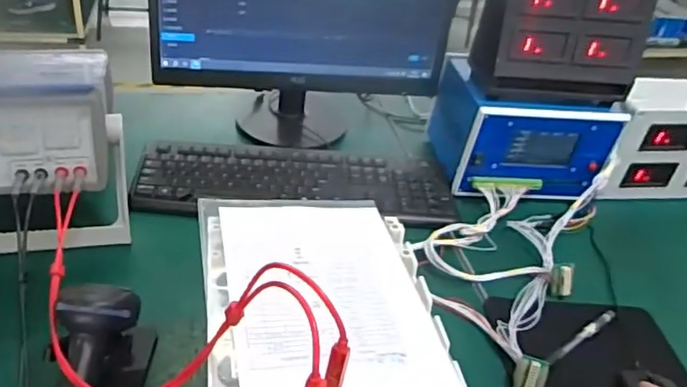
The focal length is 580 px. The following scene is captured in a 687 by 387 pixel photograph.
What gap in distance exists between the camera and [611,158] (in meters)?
0.851

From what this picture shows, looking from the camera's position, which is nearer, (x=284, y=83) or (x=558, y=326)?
(x=558, y=326)

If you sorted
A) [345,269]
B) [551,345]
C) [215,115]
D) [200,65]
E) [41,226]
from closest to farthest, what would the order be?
[345,269] → [41,226] → [551,345] → [200,65] → [215,115]

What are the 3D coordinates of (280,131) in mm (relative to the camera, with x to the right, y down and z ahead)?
(-106, -103, 969)

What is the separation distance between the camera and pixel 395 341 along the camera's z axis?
0.427 meters

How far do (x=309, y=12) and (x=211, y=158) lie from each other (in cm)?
24.9

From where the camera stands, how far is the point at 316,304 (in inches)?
17.49

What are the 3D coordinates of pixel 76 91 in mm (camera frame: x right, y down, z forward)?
(-267, -103, 565)

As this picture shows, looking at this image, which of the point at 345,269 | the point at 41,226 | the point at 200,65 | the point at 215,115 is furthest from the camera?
the point at 215,115

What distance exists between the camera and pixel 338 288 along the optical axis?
46.3 centimetres

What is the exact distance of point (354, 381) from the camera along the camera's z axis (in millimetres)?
393

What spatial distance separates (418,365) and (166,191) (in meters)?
0.457

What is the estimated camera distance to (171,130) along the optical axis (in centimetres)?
89.9

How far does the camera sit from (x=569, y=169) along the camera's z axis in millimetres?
853

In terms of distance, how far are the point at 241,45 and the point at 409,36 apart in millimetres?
245

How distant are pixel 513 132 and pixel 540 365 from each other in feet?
1.103

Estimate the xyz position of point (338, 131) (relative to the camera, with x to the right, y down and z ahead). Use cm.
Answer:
(-1.1, -9.9, 96.4)

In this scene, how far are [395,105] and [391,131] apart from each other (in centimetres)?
7.9

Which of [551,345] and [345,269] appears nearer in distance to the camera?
[345,269]

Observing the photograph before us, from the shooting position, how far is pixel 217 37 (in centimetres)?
83.9

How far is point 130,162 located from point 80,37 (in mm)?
1879

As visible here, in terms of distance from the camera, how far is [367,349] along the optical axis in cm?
42.0

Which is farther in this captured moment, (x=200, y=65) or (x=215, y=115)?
(x=215, y=115)
